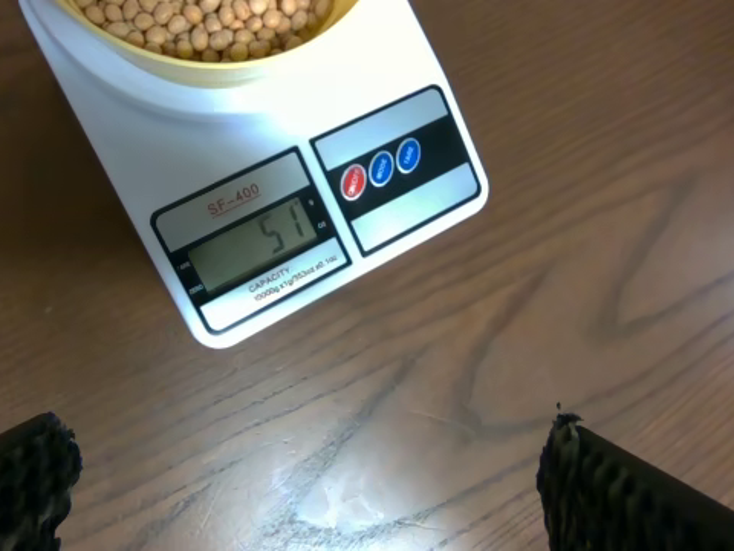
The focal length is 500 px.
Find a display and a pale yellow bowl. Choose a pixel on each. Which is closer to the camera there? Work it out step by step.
Display: at (245, 250), depth: about 20.4 cm
Pale yellow bowl: at (194, 74), depth: about 16.7 cm
Depths: 16.7 < 20.4
Answer: pale yellow bowl
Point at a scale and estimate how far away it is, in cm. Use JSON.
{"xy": [289, 175], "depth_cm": 20.7}
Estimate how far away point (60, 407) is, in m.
0.202
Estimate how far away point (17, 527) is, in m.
0.082
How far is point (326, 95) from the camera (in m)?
0.210
